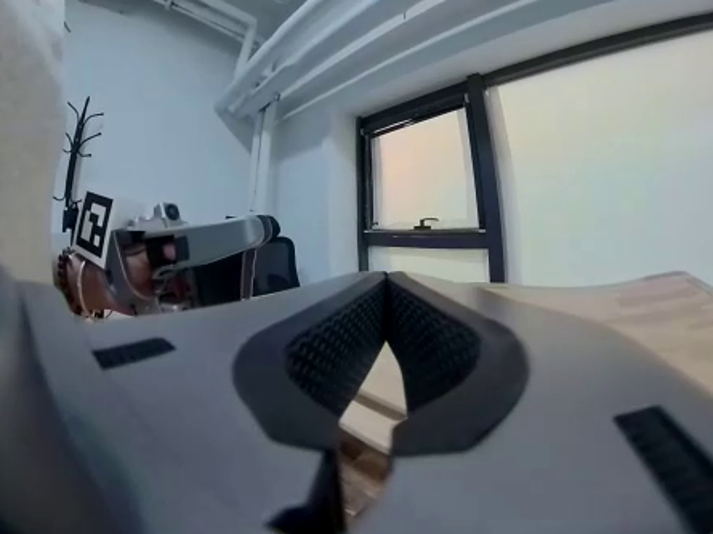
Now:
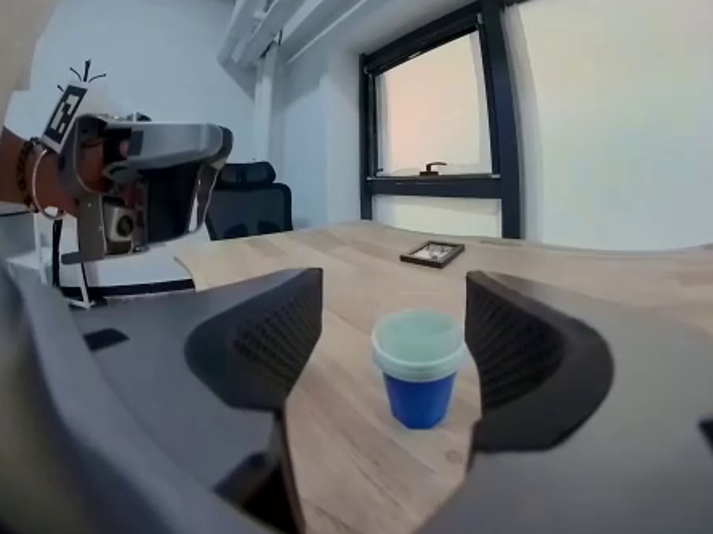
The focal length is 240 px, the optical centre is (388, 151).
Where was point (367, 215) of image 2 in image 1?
[364, 266]
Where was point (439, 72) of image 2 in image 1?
[431, 139]
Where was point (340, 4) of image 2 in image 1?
[342, 72]
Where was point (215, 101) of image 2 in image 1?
[211, 149]
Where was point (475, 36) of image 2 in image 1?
[462, 111]
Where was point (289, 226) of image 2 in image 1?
[295, 279]
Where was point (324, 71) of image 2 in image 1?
[326, 133]
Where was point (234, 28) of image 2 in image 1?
[239, 83]
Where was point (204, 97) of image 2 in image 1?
[200, 144]
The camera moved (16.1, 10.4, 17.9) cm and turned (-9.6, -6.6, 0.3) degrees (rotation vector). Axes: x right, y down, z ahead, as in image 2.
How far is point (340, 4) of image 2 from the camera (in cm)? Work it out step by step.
In image 1: (342, 72)
Lens distortion: too large to triangulate
Estimated depth: about 135.8 cm
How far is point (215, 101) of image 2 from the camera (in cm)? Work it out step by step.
In image 1: (211, 149)
Lens distortion: too large to triangulate
Estimated depth: about 182.5 cm
